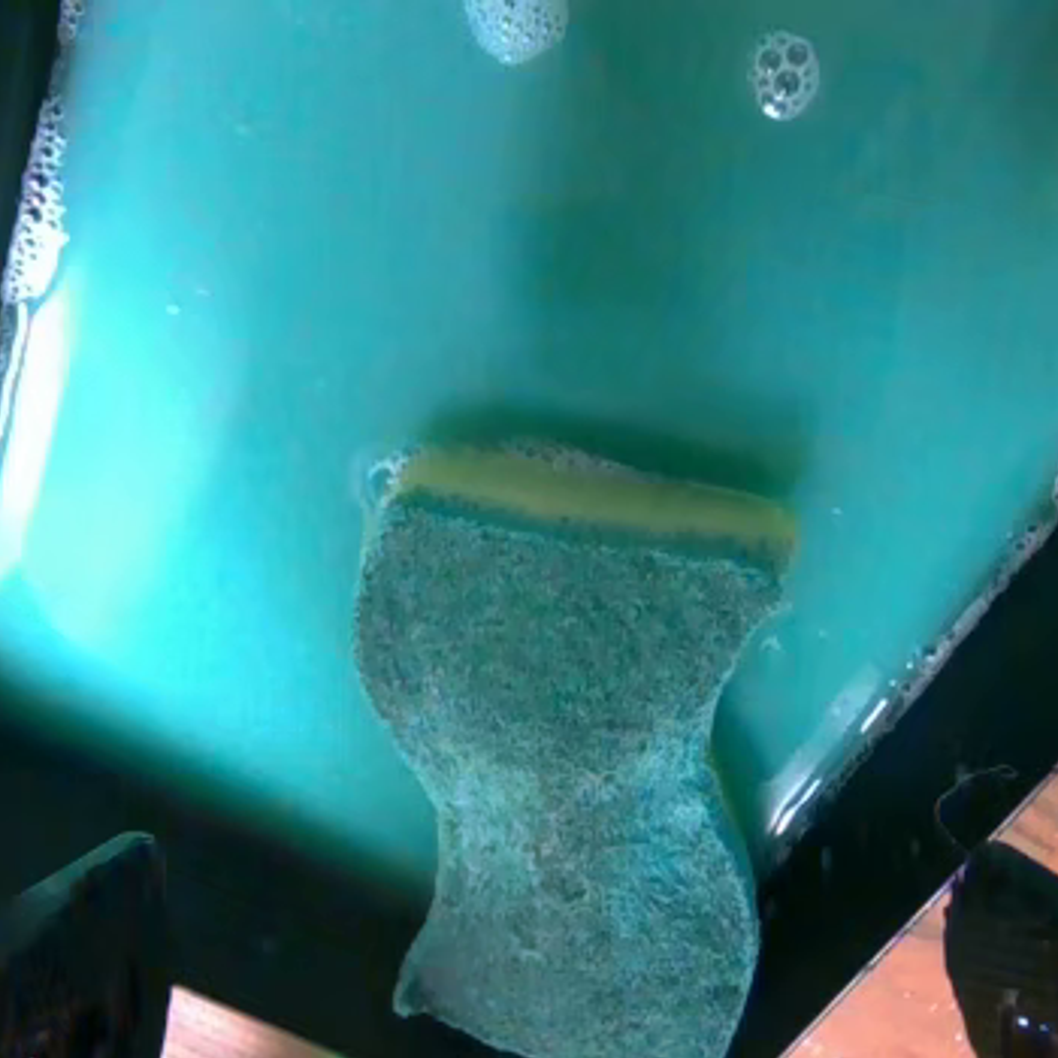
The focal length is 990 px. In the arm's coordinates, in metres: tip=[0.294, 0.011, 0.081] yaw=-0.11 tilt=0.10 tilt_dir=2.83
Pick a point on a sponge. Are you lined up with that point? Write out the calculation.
Sponge: at (569, 584)
Spot straight below the gripper: (596, 594)
Offset right in the image ≈ -0.004 m
Offset up in the image ≈ 0.002 m
Image right, in the arm's axes = (cos(yaw), sin(yaw)) = (cos(-0.11), sin(-0.11)) = (0.994, -0.110)
Image up, in the arm's axes = (-sin(yaw), cos(yaw)) = (0.110, 0.994)
Move = offset right × image right + offset up × image up = -0.004 × (0.994, -0.110) + 0.002 × (0.110, 0.994) = (-0.004, 0.002) m
Target = tip + move = (0.294, 0.011) + (-0.004, 0.002) = (0.290, 0.013) m
Length of the move = √((-0.004)² + 0.002²) = 0.004 m
Lined up (within 0.02 m)? 0.004 < 0.02, so yes
